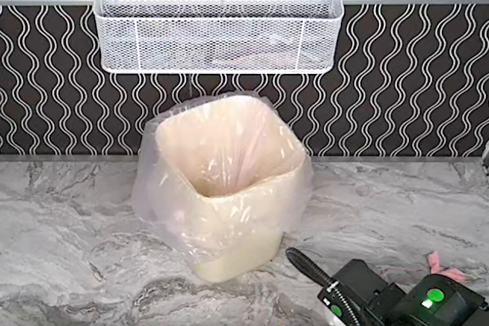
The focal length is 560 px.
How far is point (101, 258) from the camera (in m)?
1.071
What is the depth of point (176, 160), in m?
0.991
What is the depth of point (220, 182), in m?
1.003
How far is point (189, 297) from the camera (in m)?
1.018
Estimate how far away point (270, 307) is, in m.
0.999
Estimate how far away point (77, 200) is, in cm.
116.0
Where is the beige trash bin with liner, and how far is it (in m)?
(223, 179), 0.998 m
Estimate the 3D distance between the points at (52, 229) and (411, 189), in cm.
74.8
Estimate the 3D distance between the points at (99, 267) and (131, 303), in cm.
10.6
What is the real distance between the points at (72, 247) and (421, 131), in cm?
78.3
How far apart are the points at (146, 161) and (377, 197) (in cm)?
53.5
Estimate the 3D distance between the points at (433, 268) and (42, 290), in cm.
72.8
